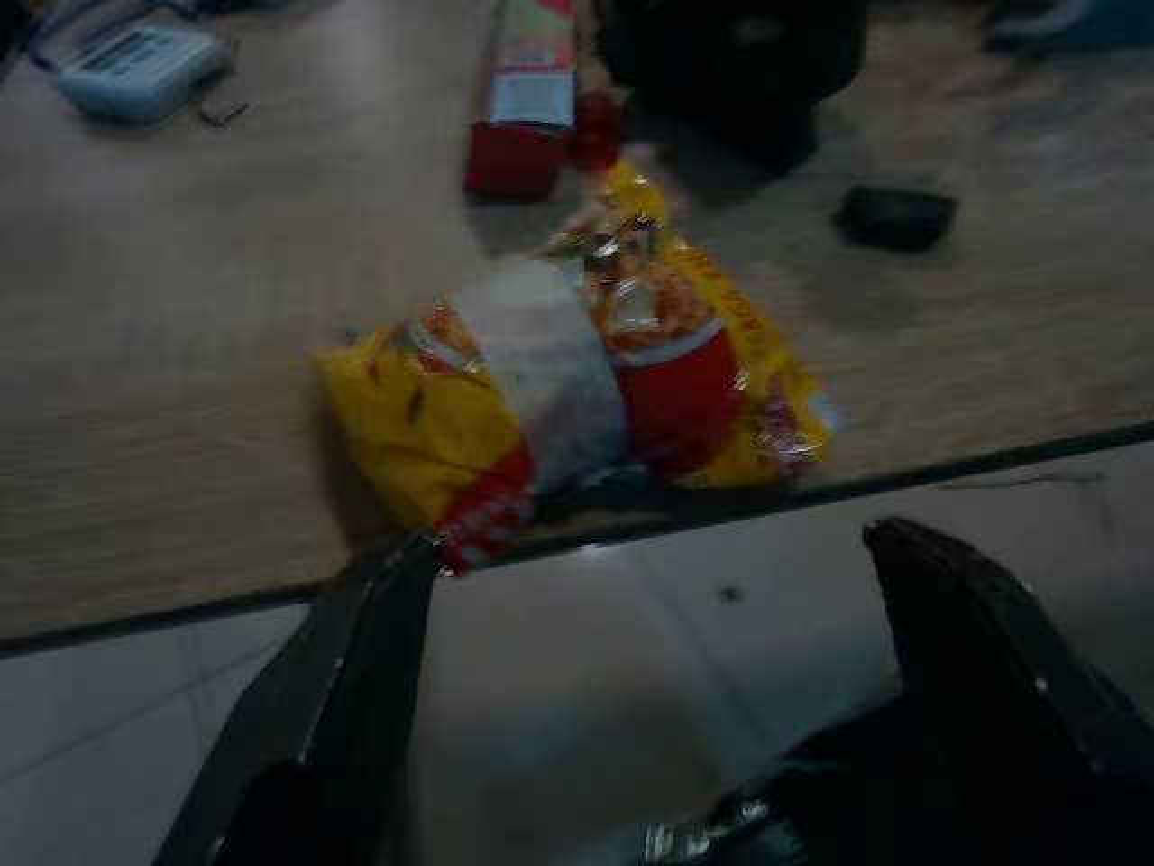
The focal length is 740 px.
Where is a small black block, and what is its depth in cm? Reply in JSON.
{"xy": [897, 215], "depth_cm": 28.9}
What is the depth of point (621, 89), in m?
0.389
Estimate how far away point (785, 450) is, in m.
0.217
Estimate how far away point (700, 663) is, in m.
0.928
